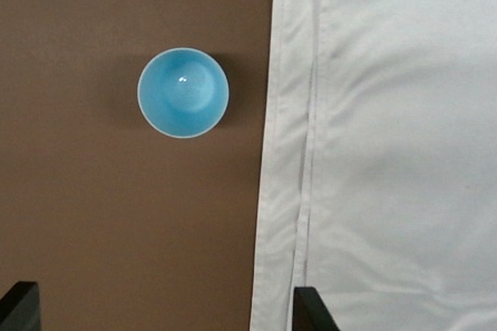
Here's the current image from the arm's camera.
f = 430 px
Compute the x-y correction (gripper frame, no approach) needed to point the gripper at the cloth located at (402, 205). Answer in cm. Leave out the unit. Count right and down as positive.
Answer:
(23.0, 2.9)
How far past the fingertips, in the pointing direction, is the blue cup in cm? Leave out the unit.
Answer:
28.8
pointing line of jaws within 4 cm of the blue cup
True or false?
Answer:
False
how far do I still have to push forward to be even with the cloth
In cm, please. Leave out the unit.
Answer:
28.7
